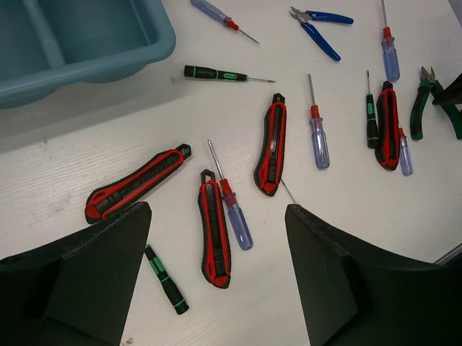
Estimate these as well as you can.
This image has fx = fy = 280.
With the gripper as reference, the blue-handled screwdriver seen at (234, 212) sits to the right.
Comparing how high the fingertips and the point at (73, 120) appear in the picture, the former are lower.
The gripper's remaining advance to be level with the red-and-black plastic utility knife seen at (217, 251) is 3.1 inches.
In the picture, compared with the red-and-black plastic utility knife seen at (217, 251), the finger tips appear higher.
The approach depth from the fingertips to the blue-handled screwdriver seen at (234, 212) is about 5.1 inches.
